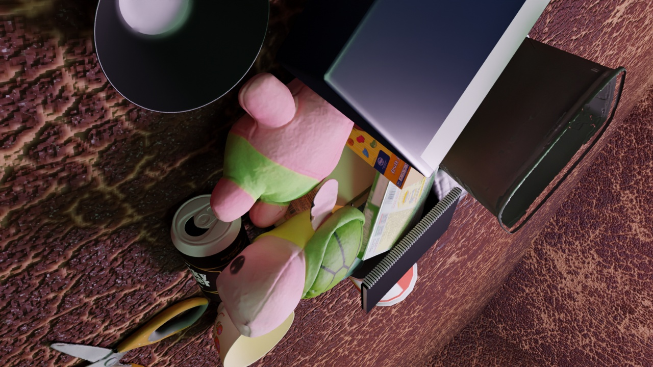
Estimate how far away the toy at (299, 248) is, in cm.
50.5
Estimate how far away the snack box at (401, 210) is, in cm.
64.7
